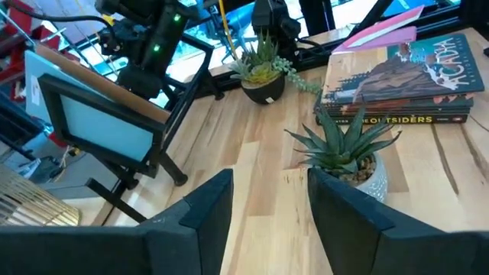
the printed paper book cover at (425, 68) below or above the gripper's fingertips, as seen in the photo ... above
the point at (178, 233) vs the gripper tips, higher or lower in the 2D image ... lower
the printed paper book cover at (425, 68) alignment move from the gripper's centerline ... 28.1 cm right, then 2.9 cm up
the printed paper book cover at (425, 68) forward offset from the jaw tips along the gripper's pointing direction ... 32.2 cm
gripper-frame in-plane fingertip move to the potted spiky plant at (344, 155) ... 10.2 cm right, then 5.9 cm down
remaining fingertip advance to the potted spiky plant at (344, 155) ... 16.7 cm
